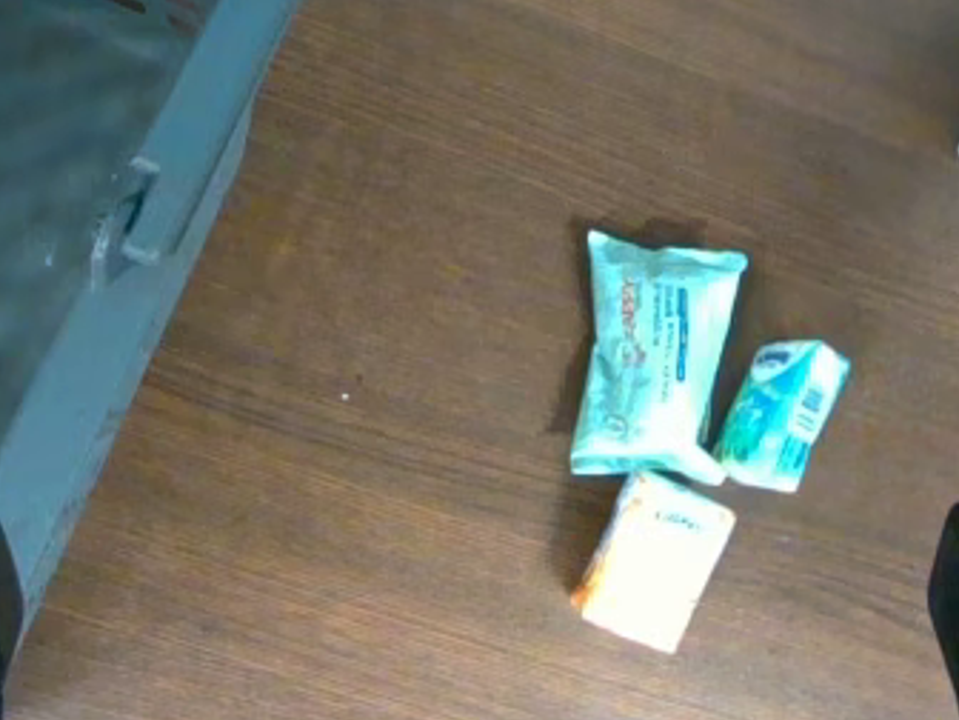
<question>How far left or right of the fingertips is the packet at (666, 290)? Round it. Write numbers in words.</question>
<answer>Right by ten centimetres.</answer>
